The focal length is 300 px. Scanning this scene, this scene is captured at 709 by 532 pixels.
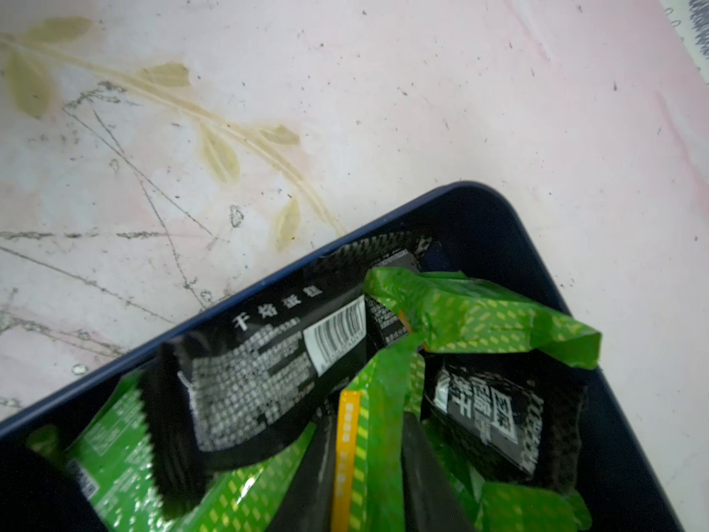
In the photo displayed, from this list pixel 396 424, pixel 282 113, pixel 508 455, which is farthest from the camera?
pixel 282 113

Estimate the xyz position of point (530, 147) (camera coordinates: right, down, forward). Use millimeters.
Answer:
(114, -72, 189)

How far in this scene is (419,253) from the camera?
14.6cm

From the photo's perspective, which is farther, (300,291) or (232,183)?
(232,183)

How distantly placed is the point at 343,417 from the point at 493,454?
0.068m

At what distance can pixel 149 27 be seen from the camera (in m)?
0.144

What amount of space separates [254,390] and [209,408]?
0.011m

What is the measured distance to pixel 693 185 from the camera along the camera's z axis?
0.222 meters

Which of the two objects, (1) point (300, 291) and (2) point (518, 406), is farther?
(2) point (518, 406)

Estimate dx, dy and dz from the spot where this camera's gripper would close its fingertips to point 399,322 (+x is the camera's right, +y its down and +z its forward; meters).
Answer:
(0.016, -0.027, 0.030)

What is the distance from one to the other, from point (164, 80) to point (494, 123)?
18.4 centimetres

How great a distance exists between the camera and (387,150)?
0.540 feet

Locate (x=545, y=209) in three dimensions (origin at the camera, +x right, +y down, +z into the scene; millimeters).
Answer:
(121, -33, 185)

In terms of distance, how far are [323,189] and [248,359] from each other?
0.308ft

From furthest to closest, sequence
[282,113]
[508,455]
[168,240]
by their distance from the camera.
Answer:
[282,113] → [168,240] → [508,455]

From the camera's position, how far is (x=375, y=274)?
0.123 m

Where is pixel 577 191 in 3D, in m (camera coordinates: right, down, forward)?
(0.149, -0.046, 0.193)

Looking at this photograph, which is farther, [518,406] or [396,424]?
[518,406]

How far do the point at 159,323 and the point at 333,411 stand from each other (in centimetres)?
8.3

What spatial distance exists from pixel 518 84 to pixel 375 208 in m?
0.136

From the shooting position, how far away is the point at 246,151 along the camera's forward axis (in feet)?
0.479

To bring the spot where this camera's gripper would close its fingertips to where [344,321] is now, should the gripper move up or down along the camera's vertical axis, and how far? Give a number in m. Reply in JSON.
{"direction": "up", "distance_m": 0.032}

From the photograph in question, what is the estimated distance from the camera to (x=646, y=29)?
0.778 ft

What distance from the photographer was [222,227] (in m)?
0.139

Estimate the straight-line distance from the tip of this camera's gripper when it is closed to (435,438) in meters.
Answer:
0.048

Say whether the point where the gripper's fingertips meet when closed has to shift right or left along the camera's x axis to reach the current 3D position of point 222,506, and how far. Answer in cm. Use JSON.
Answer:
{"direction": "left", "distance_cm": 3.9}

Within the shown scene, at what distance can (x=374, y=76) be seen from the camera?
0.169 meters
